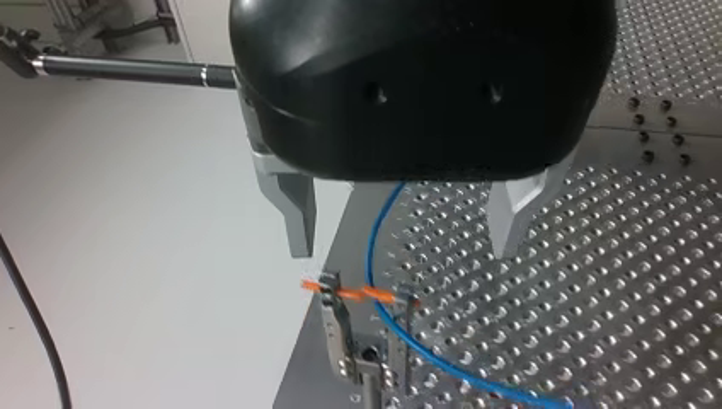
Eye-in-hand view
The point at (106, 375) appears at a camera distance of one hundred seventeen centimetres.
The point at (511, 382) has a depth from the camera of thirty-two centimetres.
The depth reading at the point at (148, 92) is one hundred ninety-nine centimetres.
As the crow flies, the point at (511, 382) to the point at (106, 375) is one hundred eleven centimetres.
